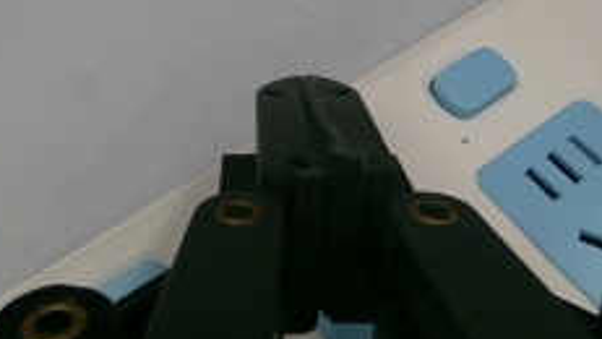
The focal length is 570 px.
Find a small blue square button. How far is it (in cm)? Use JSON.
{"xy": [475, 79], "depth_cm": 11.8}
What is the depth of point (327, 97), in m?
0.096
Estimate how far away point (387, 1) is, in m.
0.169
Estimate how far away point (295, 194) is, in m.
0.078
